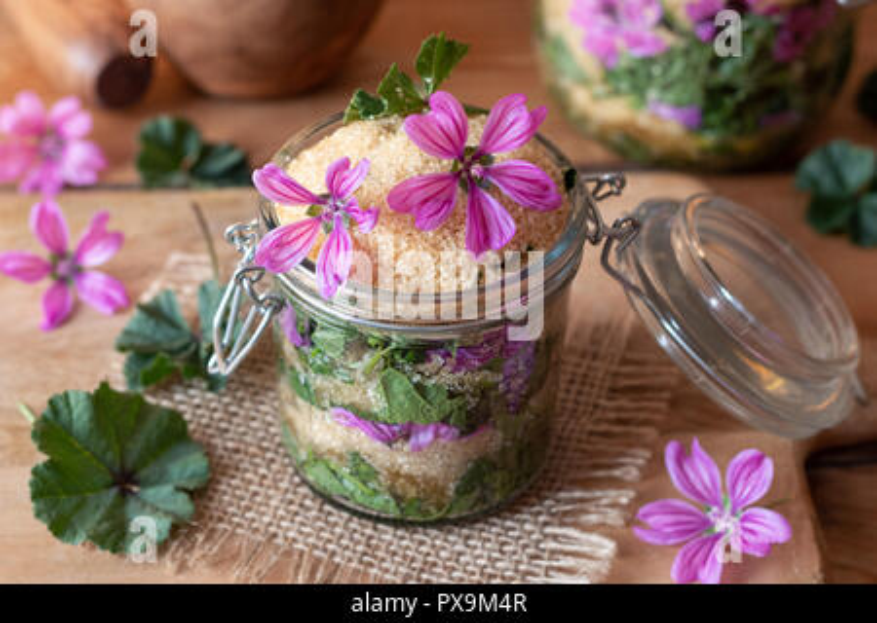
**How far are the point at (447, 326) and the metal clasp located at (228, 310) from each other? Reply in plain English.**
Straight line: 11.8 centimeters.

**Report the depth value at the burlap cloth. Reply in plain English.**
Maybe 49.4 centimeters.

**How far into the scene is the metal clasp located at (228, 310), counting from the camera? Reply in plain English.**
Around 53.3 centimeters.

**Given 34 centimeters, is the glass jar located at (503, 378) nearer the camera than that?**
nope

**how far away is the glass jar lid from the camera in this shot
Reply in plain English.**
It's roughly 49.0 centimeters from the lens.

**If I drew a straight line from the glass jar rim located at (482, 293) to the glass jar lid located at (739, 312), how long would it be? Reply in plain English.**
Roughly 9.5 centimeters.

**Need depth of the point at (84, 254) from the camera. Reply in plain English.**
Depth: 56.6 centimeters.

